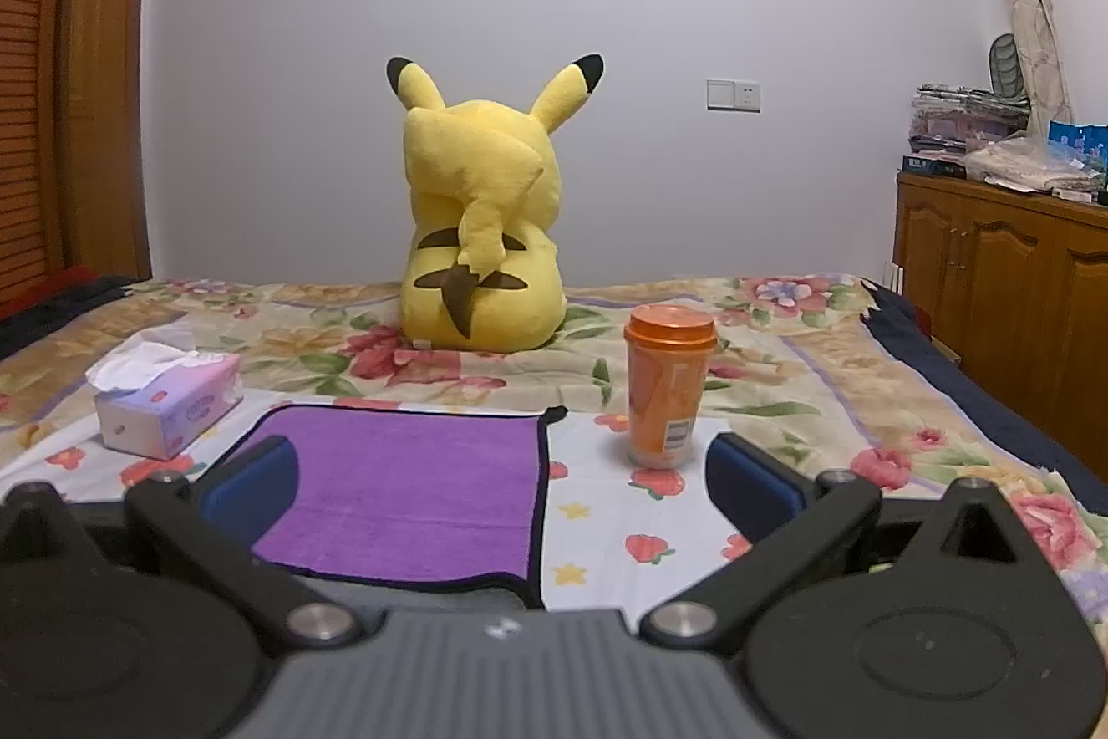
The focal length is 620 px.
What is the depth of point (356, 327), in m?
0.968
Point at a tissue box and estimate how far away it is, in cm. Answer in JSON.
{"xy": [151, 423], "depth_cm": 48.7}
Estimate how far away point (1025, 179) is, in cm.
104.5
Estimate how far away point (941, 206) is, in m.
1.423
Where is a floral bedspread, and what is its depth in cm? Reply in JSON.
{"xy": [801, 378], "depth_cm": 73.5}
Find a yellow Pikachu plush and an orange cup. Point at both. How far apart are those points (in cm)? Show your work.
Yellow Pikachu plush: pixel (481, 166), depth ≈ 78.3 cm
Orange cup: pixel (671, 344), depth ≈ 48.2 cm
Offset in the image plane ≈ 26.1 cm
Depth offset = 78.3 − 48.2 = 30.1 cm
Straight-line distance = √(offset in the image plane² + depth offset²) = √(26.1² + 30.1²) = 39.8 cm
